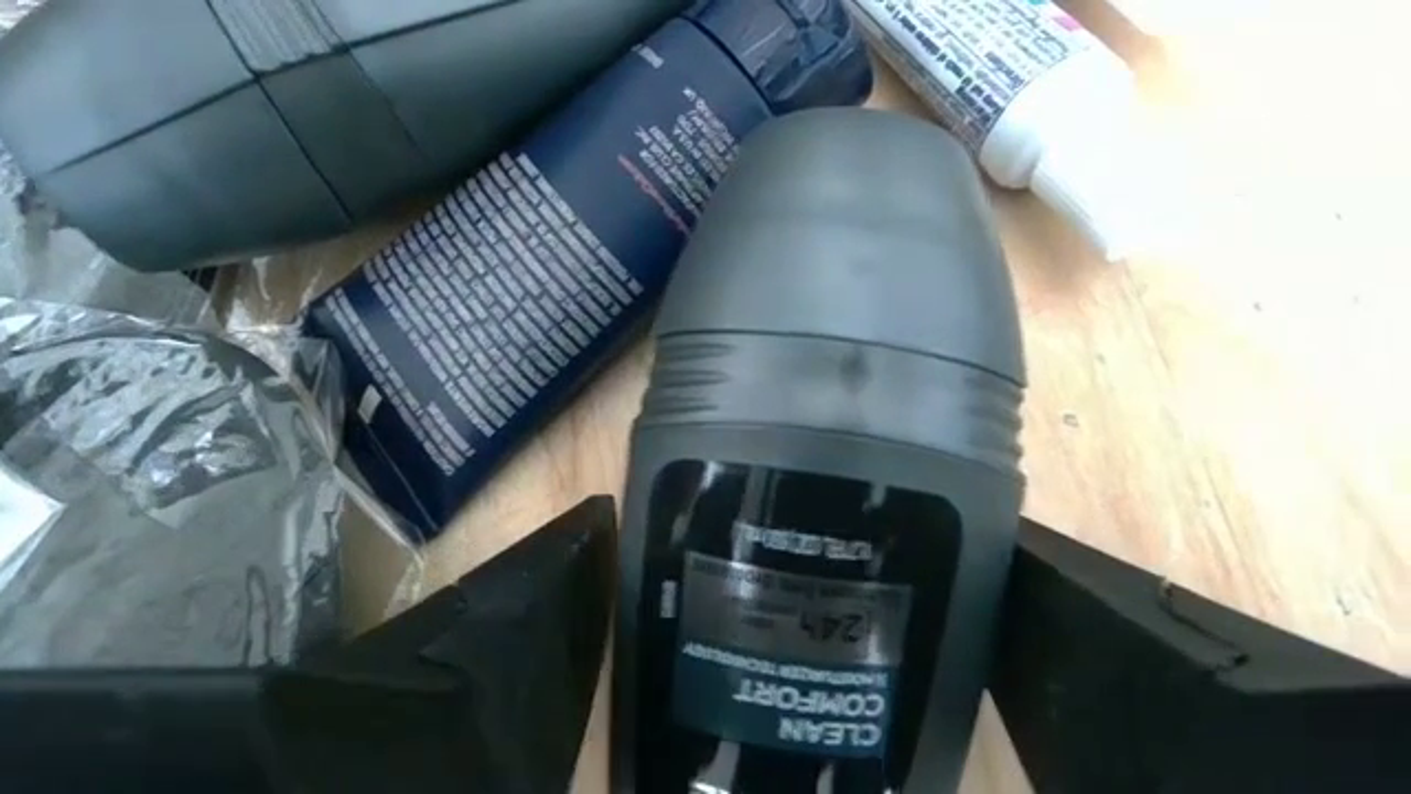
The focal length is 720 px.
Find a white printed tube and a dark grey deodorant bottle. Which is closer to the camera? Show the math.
White printed tube: at (1021, 80), depth ≈ 10.6 cm
Dark grey deodorant bottle: at (825, 486), depth ≈ 7.2 cm
Compare the depths: 7.2 < 10.6
Closer to the camera: dark grey deodorant bottle
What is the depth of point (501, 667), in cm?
6.3
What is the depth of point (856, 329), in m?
0.074
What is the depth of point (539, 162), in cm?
10.5
